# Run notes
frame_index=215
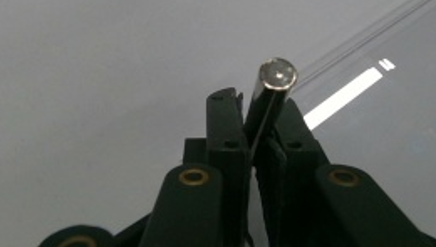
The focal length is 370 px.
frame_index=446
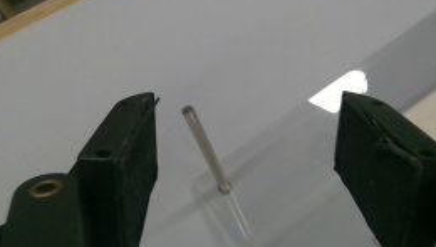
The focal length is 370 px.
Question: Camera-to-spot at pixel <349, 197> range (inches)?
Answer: 8.1

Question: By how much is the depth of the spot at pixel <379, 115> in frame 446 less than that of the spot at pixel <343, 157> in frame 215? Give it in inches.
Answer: 2.9

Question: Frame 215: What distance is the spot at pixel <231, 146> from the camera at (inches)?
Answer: 3.5

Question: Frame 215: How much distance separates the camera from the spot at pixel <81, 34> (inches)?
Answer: 6.0

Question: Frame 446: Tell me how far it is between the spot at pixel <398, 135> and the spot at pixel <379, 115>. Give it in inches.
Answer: 0.4

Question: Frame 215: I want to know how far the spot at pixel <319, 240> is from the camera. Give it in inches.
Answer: 3.2

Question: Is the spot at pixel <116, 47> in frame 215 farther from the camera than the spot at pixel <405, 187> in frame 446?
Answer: Yes.

